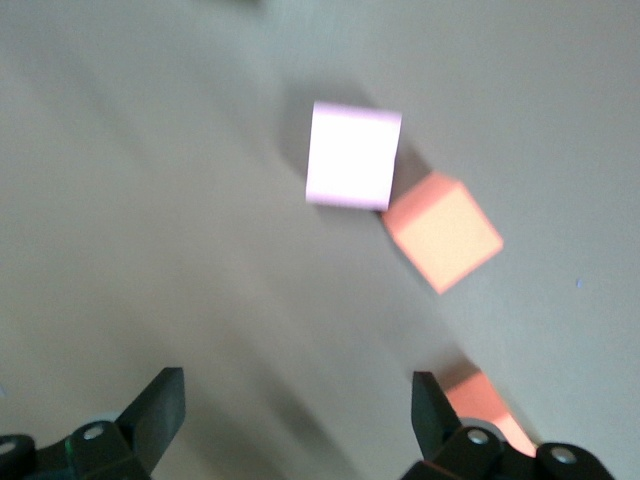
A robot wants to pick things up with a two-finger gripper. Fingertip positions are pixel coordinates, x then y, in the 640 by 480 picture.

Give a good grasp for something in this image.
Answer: [[396, 261], [478, 197]]

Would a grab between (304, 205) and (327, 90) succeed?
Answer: Yes

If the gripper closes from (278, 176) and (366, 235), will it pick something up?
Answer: No

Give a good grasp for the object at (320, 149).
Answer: [[296, 150], [401, 161]]

